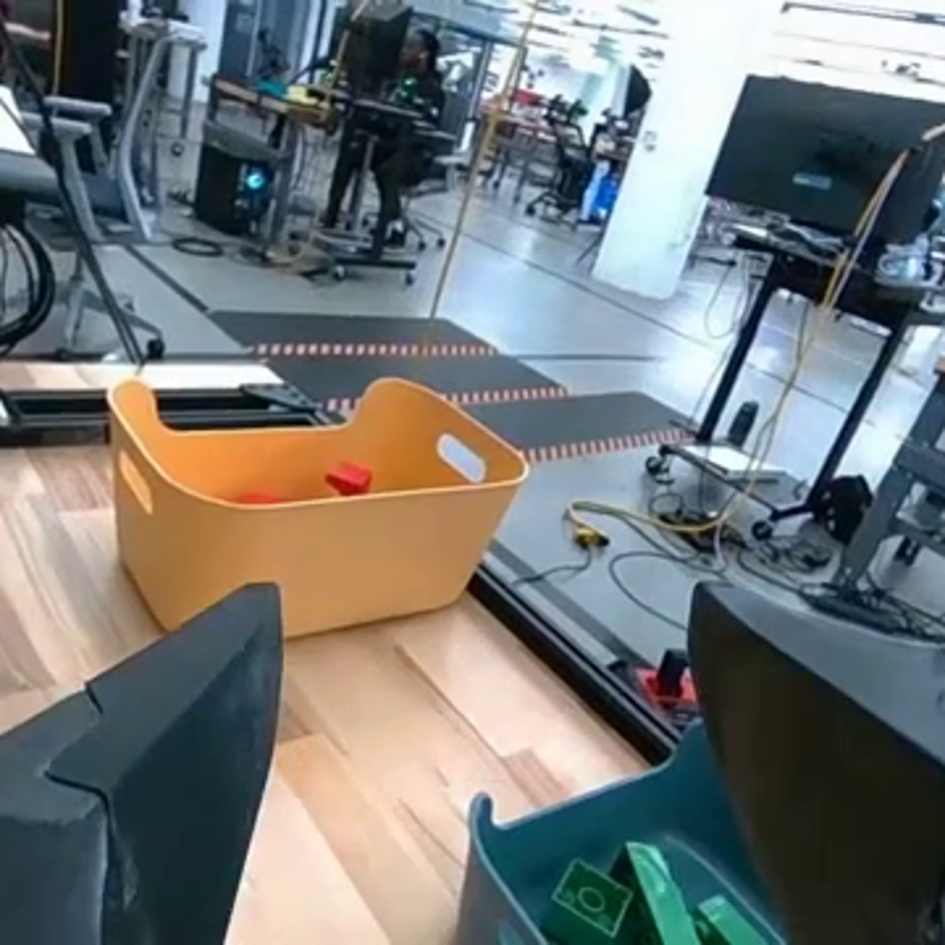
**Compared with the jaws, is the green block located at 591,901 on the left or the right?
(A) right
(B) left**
A

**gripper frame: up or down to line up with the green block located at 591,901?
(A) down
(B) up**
A

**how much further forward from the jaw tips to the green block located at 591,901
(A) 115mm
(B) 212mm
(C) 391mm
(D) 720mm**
B

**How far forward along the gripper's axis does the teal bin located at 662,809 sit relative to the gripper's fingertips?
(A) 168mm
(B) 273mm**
B

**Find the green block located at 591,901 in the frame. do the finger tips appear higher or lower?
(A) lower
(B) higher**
B

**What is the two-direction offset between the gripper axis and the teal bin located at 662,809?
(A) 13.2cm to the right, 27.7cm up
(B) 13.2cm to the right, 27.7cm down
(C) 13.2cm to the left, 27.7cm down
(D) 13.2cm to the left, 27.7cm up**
B

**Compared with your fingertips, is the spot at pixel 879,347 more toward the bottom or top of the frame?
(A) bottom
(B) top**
B

